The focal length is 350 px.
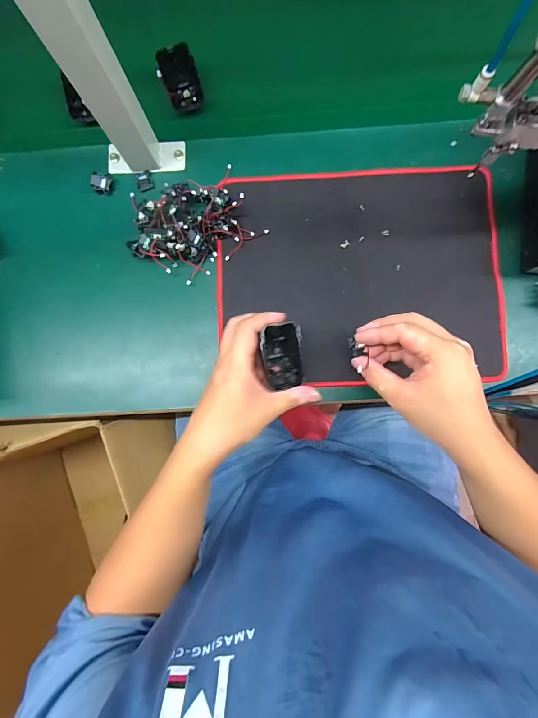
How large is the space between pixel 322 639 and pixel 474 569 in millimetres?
137

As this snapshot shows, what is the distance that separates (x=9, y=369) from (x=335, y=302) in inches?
16.44

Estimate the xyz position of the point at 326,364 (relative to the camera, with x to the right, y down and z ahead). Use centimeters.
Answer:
(7.2, 0.7, 42.8)

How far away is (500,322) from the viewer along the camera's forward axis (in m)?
0.412

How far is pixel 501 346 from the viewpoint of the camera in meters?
0.409

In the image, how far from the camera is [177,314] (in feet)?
1.443

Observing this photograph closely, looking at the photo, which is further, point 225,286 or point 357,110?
point 357,110

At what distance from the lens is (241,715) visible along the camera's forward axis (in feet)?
0.614

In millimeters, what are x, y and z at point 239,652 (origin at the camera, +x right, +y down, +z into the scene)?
(-18, 186, 219)

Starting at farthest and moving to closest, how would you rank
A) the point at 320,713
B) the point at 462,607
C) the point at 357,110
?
the point at 357,110 > the point at 462,607 > the point at 320,713

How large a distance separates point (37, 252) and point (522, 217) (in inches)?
23.63

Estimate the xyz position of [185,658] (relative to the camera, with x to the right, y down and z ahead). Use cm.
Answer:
(-5.4, 19.5, 22.5)

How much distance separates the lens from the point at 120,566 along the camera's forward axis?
1.080ft

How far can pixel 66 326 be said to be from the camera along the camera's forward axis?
43.8 centimetres

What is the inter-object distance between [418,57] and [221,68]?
0.860ft

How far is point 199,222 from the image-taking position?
416 mm

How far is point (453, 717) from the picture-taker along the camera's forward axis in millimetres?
169

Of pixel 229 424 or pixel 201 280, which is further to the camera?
pixel 201 280

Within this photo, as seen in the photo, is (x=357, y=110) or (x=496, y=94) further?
(x=357, y=110)

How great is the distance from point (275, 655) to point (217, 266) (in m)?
0.377

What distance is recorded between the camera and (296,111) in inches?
20.22

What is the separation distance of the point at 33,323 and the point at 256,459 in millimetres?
365

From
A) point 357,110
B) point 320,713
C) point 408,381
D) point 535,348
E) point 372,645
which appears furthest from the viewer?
point 357,110
